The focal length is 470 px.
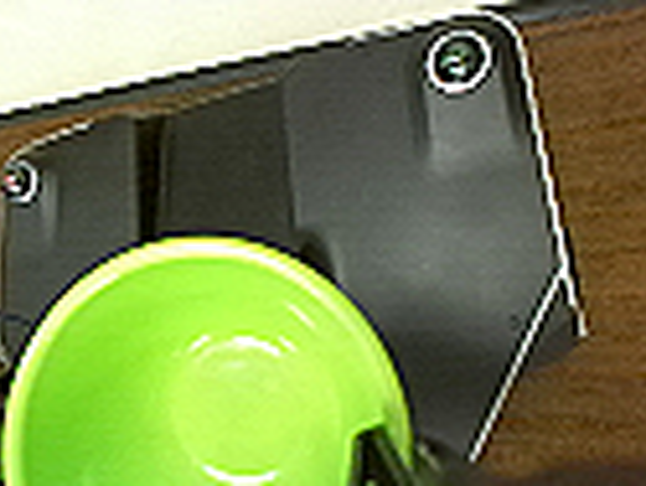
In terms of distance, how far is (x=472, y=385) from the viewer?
1.230 feet

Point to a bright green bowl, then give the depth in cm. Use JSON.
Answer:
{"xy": [204, 374], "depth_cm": 17.3}

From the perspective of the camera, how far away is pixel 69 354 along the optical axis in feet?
0.531

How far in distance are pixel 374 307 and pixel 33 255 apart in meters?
0.442

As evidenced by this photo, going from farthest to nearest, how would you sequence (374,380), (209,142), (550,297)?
1. (209,142)
2. (550,297)
3. (374,380)

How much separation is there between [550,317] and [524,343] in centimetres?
3.0

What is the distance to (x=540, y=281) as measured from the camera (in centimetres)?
37.4

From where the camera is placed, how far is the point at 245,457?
0.530 feet

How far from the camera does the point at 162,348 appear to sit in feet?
0.596

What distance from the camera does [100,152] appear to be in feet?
1.852

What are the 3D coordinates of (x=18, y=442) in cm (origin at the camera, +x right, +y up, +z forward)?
(-9.7, -6.4, 14.9)

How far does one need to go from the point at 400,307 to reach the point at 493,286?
8.0 centimetres

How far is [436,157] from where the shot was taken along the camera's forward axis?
1.372 ft

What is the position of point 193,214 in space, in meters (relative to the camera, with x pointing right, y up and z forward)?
(-0.151, 0.033, 0.545)

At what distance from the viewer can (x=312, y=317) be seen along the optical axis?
0.170 meters

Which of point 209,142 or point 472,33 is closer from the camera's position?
point 472,33

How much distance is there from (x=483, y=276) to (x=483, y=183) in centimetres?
8.0

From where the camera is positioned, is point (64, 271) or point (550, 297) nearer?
point (550, 297)
